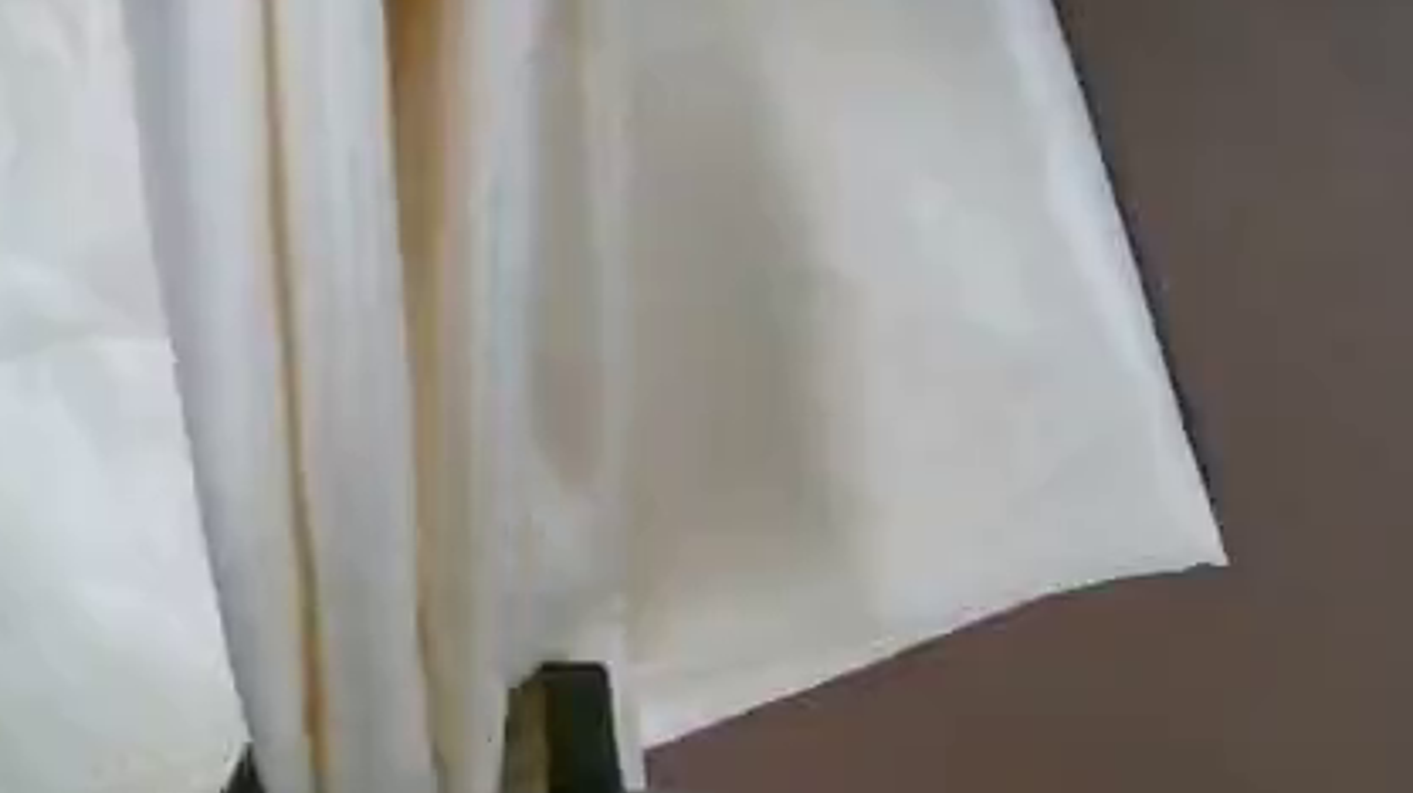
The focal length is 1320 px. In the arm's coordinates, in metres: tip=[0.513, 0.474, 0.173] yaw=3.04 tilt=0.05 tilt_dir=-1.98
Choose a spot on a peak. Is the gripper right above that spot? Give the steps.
Peak: pixel (347, 120)
Where the gripper would land: (451, 719)
Gap right in the image ≈ -0.006 m
Gap up in the image ≈ 0.070 m
Image right, in the arm's axes = (cos(yaw), sin(yaw)) = (cos(3.04), sin(3.04)) = (-0.995, 0.101)
Image up, in the arm's axes = (-sin(yaw), cos(yaw)) = (-0.101, -0.995)
Move = gap right × image right + gap up × image up = -0.006 × (-0.995, 0.101) + 0.070 × (-0.101, -0.995) = (-0.001, -0.070) m
Goal = tip + move = (0.513, 0.474) + (-0.001, -0.070) = (0.512, 0.404) m
Distance to move = √((-0.001)² + (-0.070)²) = 0.070 m
Lined up (within 0.02 m)? 0.070 ≥ 0.02, so no
